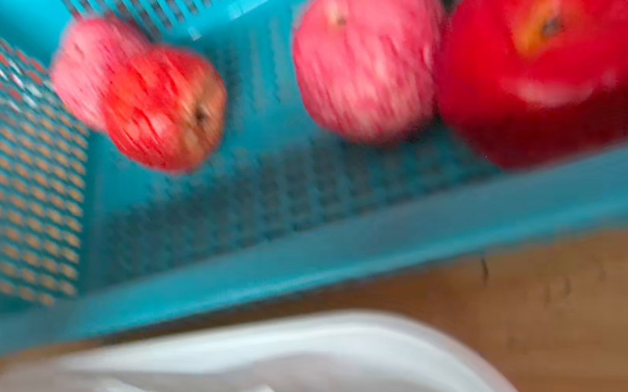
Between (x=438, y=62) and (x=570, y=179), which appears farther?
(x=438, y=62)

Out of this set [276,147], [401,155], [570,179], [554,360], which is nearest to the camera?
[570,179]

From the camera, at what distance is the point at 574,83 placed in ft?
0.647

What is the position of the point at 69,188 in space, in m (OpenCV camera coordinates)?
(-0.162, -0.005, 0.325)

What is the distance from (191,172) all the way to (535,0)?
0.187 meters

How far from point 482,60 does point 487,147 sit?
0.033m

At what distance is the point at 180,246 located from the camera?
299mm

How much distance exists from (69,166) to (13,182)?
5.0 cm

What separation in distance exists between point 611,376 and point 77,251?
0.856 feet

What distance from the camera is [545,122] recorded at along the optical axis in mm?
205

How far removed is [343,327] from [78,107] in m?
0.231

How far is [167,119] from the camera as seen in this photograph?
0.272 m

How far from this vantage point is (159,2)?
1.148 ft

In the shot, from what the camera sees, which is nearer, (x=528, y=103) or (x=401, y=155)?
(x=528, y=103)

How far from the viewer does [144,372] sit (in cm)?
20.4

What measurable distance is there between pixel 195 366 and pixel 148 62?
160 mm

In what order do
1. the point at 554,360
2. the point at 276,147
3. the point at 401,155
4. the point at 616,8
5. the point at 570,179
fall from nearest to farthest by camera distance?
1. the point at 570,179
2. the point at 616,8
3. the point at 554,360
4. the point at 401,155
5. the point at 276,147

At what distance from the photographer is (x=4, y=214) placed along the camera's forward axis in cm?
27.2

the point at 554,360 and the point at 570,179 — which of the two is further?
the point at 554,360

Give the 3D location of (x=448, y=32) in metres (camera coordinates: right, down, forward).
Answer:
(0.046, -0.058, 0.228)

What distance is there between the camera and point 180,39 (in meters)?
0.371

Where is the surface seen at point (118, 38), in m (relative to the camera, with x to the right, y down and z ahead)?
(-0.123, -0.095, 0.316)

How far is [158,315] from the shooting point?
0.164 metres
